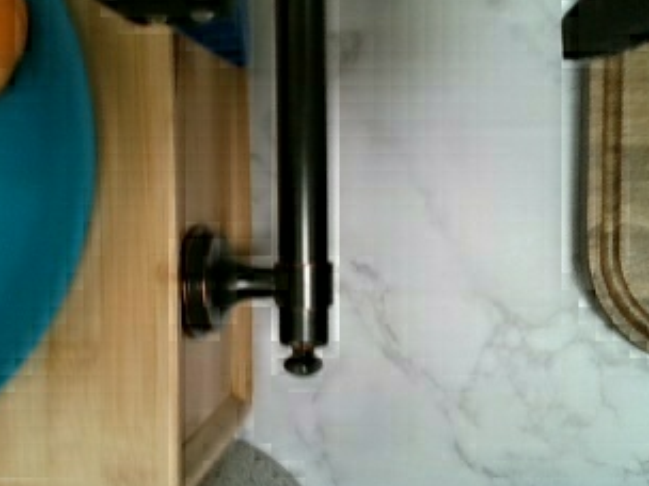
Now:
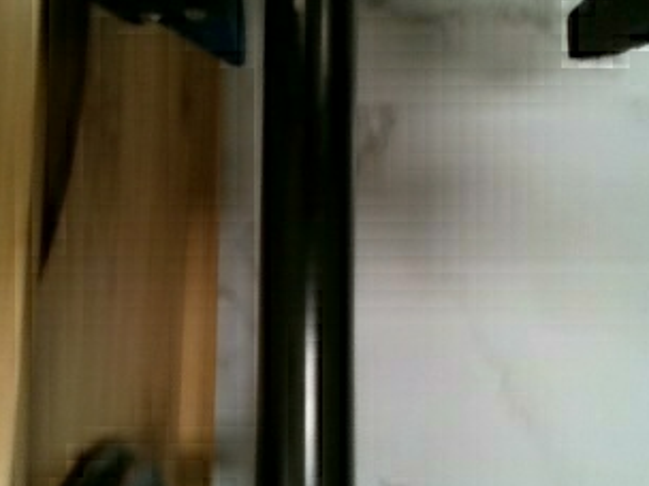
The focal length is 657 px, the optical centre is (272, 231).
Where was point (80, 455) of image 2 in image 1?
[190, 227]
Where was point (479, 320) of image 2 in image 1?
[413, 166]
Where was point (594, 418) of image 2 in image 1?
[479, 222]
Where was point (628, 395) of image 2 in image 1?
[500, 207]
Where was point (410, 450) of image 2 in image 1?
[370, 246]
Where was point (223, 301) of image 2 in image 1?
[253, 161]
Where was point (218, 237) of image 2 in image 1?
[248, 119]
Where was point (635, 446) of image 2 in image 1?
[503, 237]
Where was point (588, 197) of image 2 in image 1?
[482, 85]
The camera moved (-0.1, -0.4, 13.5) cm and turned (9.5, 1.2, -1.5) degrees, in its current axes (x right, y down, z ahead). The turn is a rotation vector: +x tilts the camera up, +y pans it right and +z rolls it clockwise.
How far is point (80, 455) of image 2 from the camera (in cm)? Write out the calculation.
Match in image 1: (190, 227)
Lens distortion: small
With the camera's turn undone = (190, 227) rotated by (-9.5, -1.2, 1.5) degrees = (174, 335)
Parallax in y = 335 - 455 = -120 px
Pixels from centre = 335 - 231 = 104 px
Depth = (focal length * move down - pixels from centre * move ahead) / parallax = (657 * (-0.4) - 104 * 13.5) / (-120) = (-262.8 - 1404) / (-120) = -1666.8 / (-120) = 13.9 cm
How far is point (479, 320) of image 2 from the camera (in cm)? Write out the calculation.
Match in image 1: (413, 166)
Lens distortion: small
With the camera's turn undone = (413, 166) rotated by (-9.5, -1.2, 1.5) degrees = (399, 279)
Parallax in x = 399 - 479 = -80 px
Pixels from centre = 399 - 272 = 127 px
Depth = (focal length * move right - pixels from centre * move ahead) / parallax = (657 * (-0.1) - 127 * 13.5) / (-80) = (-65.7 - 1714.5) / (-80) = -1780.2 / (-80) = 22.3 cm
